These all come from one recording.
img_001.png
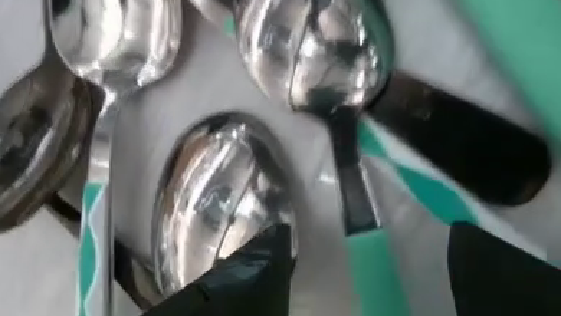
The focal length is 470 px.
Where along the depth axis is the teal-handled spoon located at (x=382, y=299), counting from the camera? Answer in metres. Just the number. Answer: 0.107
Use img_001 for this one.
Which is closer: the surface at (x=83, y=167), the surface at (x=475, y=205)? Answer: surface at (x=475, y=205)
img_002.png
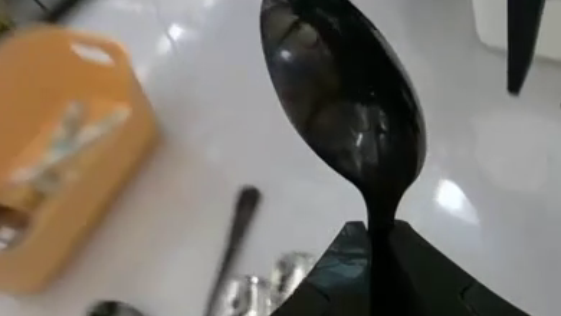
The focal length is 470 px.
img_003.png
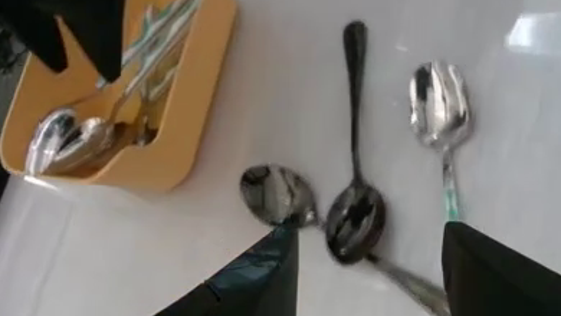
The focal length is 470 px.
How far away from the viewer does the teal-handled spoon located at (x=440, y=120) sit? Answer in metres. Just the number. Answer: 0.267
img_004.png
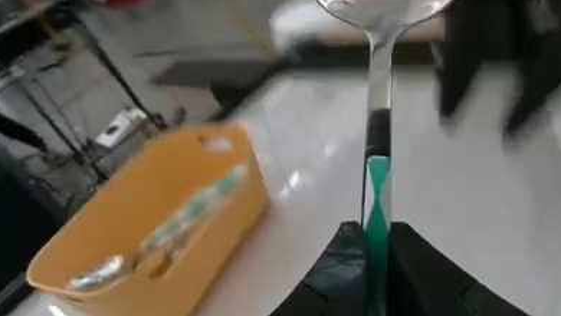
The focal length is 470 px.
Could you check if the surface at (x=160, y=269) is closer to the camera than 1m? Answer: Yes
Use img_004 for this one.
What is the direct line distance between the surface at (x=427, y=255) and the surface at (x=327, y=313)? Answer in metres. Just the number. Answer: 0.029
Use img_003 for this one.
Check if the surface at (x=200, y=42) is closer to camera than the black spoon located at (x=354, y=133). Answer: No
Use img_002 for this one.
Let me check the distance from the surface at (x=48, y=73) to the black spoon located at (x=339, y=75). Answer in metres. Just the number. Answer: 0.417
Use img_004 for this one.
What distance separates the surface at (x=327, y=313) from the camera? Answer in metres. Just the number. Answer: 0.063
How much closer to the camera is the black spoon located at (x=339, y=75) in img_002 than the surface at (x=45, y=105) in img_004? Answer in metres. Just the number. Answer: 3.270
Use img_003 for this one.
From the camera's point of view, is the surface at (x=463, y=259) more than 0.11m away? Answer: No
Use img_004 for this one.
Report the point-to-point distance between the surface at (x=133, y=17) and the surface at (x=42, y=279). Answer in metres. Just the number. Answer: 5.125
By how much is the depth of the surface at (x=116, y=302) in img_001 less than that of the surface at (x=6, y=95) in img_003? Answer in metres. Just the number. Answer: 2.289
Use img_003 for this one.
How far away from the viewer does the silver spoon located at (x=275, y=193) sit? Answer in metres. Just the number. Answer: 0.308
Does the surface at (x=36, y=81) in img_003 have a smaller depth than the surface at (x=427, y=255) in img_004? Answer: No
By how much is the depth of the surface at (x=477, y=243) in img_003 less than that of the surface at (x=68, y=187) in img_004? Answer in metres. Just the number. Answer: 2.905
